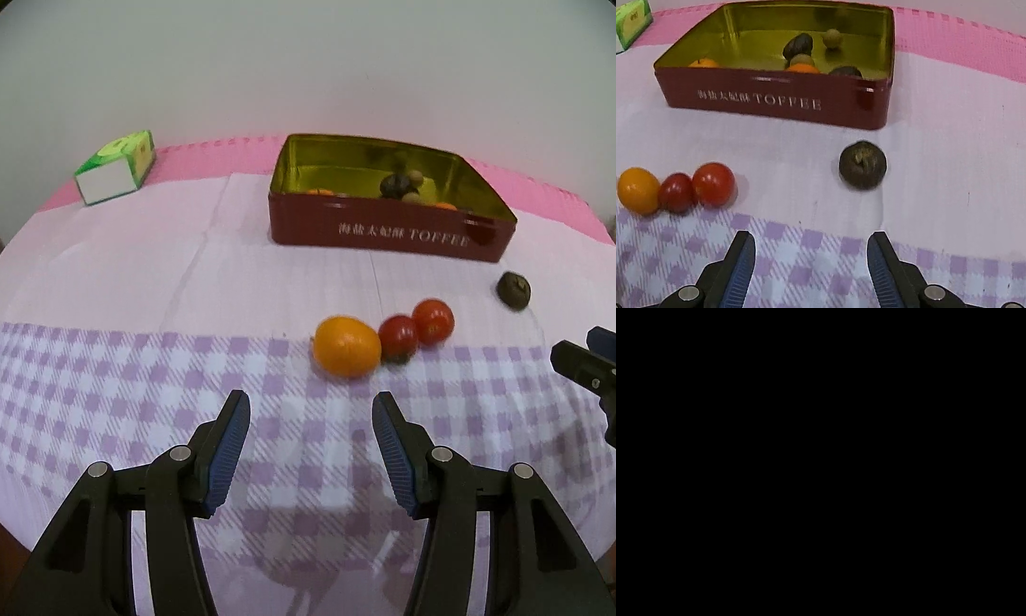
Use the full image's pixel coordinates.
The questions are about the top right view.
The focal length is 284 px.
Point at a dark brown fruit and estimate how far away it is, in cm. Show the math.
Pixel: (862, 165)
Opposite edges: (862, 140), (862, 191)
Apparent size = 191 - 140 = 51 px
True size: about 3.6 cm
Distance from the camera = focal length * true size / apparent size = 284 * 3.6 / 51 = 20.0 cm
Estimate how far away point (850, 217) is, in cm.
18.7
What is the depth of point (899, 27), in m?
0.36
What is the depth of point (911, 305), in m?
0.07
